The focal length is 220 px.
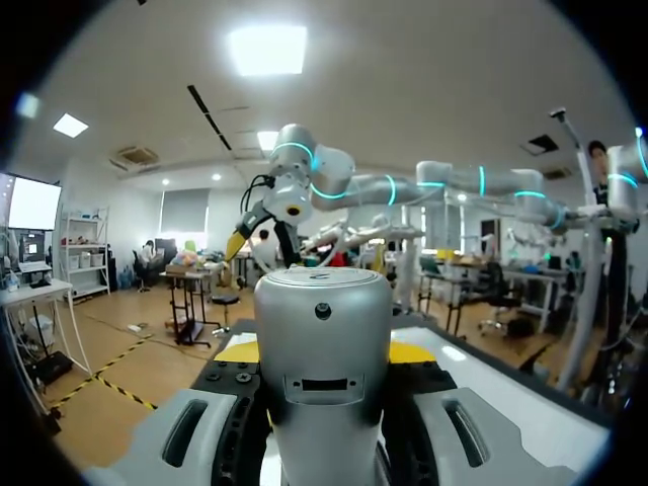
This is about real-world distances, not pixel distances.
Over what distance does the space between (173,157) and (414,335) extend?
172.93 inches

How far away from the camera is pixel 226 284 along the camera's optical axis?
141.11 inches

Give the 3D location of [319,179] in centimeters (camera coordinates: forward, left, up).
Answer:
(51.2, 2.4, 17.6)

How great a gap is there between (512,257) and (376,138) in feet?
9.404

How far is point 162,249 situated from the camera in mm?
4045

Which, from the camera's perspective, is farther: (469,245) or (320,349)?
(469,245)

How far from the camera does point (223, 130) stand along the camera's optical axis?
242.2 cm

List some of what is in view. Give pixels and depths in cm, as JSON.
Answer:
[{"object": "probe", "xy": [322, 335], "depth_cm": 6.4}]

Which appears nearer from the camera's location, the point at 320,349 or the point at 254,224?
the point at 320,349

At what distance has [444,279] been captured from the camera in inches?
78.22

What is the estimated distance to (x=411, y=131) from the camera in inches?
98.66

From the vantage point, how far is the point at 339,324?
0.065 metres

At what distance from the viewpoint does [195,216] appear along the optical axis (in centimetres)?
436.0

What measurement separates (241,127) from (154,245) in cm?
382.5

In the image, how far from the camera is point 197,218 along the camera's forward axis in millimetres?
4379

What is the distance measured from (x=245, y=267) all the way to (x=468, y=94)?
504.2cm

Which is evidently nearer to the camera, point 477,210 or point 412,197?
point 412,197

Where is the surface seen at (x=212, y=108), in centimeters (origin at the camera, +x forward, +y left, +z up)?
(186.7, 139.8, 169.6)
